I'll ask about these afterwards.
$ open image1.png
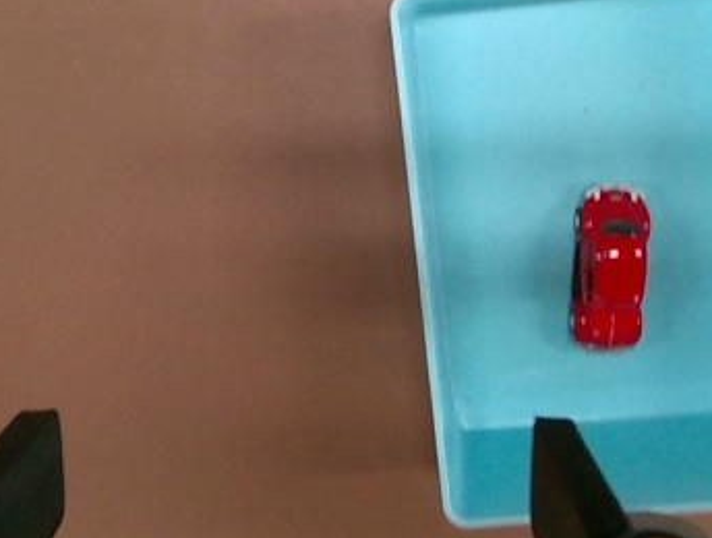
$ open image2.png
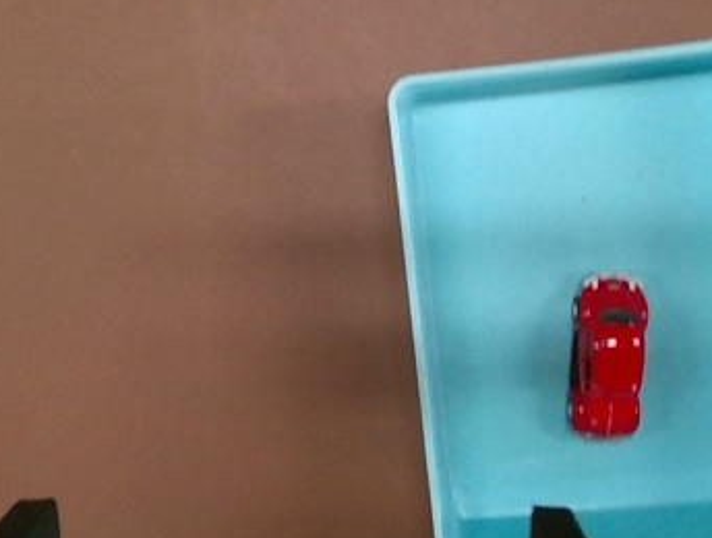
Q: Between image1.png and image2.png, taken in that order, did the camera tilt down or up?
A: Up
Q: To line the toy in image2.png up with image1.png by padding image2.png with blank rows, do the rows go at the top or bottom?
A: Bottom
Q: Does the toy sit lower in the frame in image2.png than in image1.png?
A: Yes
